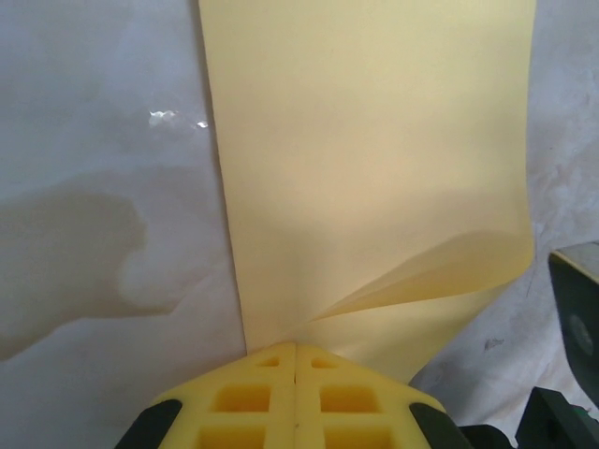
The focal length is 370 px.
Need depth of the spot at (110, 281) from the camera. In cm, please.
6.5

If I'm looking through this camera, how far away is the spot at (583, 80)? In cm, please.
12.5

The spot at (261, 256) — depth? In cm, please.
8.0

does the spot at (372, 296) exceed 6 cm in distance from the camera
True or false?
true

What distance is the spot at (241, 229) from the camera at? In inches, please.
3.0

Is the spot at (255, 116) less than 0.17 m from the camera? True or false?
true

